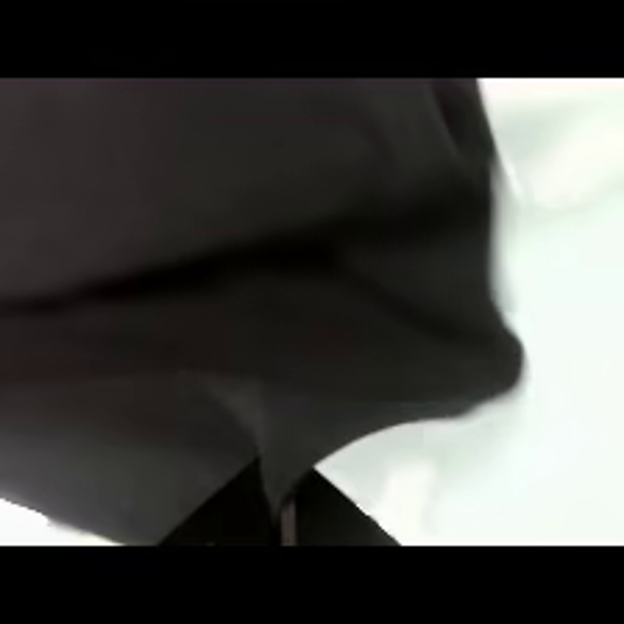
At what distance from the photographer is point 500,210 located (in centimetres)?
19.7

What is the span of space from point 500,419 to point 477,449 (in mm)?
16

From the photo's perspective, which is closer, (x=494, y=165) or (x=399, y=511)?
(x=494, y=165)

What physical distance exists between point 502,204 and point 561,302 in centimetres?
3.5

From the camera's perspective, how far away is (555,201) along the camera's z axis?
0.186 m

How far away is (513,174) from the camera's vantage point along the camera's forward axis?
19.0 centimetres

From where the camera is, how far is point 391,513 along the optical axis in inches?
10.51

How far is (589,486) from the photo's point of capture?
21.4 cm

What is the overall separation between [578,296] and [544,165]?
40 mm

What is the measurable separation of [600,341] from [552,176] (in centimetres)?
5.1

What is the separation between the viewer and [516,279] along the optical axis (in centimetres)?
20.2

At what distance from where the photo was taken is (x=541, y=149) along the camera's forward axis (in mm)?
183

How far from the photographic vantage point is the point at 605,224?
0.180 m

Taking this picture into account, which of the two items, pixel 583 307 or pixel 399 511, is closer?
pixel 583 307

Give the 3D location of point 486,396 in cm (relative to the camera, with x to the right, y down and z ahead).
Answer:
(7.5, 1.8, 22.4)

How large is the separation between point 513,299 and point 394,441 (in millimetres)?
77

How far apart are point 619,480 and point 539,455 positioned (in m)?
0.025

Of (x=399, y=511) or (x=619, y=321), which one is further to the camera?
(x=399, y=511)

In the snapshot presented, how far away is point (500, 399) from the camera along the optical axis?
221 millimetres

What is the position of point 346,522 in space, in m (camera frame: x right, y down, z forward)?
(0.017, 0.039, 0.142)

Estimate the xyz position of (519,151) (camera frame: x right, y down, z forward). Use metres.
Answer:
(0.073, -0.057, 0.187)
